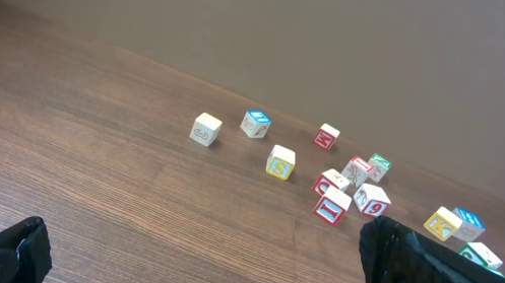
Would it be a mistake to describe the green-faced cube located at column 476, row 250 as being to the left of the yellow-faced cube located at column 281, row 161 in this photo?

yes

After a quarter turn clockwise of the image, which of the green-faced cube located at column 476, row 250 or the yellow-faced cube located at column 281, row 161 lies closer to the left edge?

the green-faced cube

Would the left-right distance between the green-faced cube located at column 476, row 250 and the yellow-faced cube located at column 281, row 161 start shrinking if the green-faced cube located at column 476, row 250 rolled toward the right of the picture?

no

